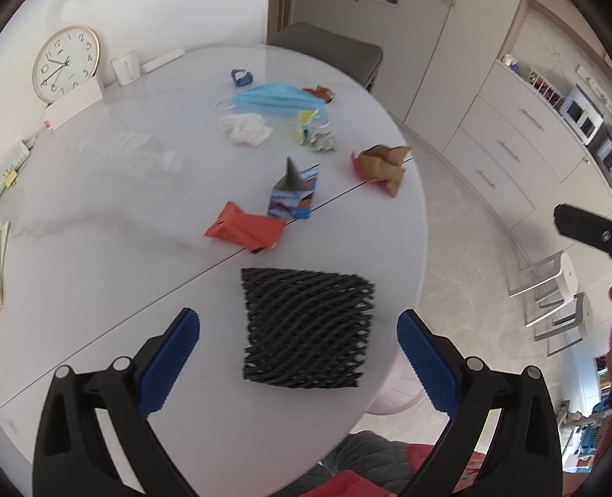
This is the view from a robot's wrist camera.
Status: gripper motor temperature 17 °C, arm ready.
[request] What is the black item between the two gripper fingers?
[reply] It is a flat, roughly square black piece with a woven or ridged texture.
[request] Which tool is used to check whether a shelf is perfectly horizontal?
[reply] A spirit level
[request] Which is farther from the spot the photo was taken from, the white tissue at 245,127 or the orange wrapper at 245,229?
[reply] the white tissue
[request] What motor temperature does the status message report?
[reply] 17 °C
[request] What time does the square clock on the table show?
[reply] The clock is round rather than square, and it looks to read about twenty to ten.
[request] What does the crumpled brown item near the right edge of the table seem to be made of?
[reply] It seems to be made of brown paper.
